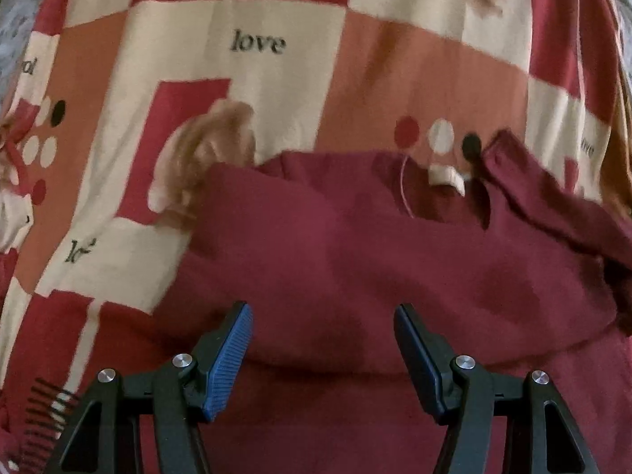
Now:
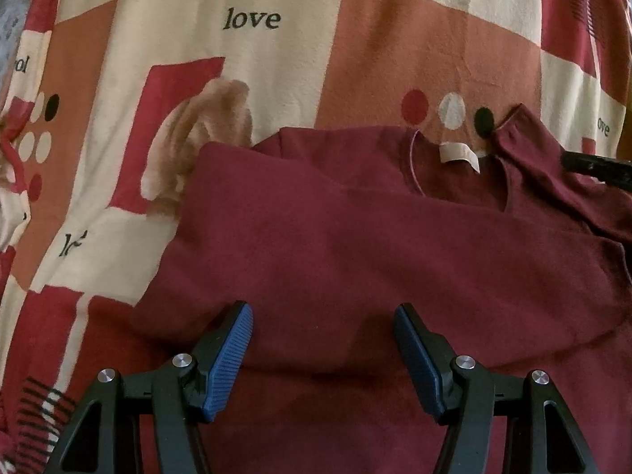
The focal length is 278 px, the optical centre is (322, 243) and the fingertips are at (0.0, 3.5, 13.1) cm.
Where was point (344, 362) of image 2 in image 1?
[342, 361]
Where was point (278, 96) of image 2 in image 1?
[281, 119]
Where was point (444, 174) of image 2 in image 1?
[432, 196]
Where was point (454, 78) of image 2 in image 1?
[445, 105]
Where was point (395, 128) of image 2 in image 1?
[388, 152]
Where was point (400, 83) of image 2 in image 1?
[394, 109]
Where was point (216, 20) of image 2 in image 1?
[224, 40]
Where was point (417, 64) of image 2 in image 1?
[411, 91]
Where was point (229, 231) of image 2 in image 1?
[240, 247]
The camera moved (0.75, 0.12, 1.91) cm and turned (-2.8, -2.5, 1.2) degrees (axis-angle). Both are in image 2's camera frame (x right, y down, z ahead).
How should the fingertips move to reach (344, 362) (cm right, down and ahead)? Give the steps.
In image 1: (342, 361)
Lens distortion: too large to triangulate
Estimated depth ~ 11.2 cm
Right of the camera ~ 0.9 cm
Down from the camera ~ 5.1 cm
From the fingertips = (right, down, depth) - fingertips = (0.9, 5.1, 11.2) - (0.0, 3.5, 13.1) = (0.9, 1.6, -1.9) cm
Would closing now pinch that exact spot? maybe
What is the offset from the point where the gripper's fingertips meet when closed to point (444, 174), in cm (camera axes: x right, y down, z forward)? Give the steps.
In image 1: (432, 196)
Lens distortion: too large to triangulate
Estimated depth ~ 21.2 cm
Right of the camera ~ 10.3 cm
Down from the camera ~ -5.8 cm
From the fingertips = (right, down, depth) - fingertips = (10.3, -5.8, 21.2) - (0.0, 3.5, 13.1) = (10.3, -9.3, 8.1) cm
Would closing now pinch that exact spot? no
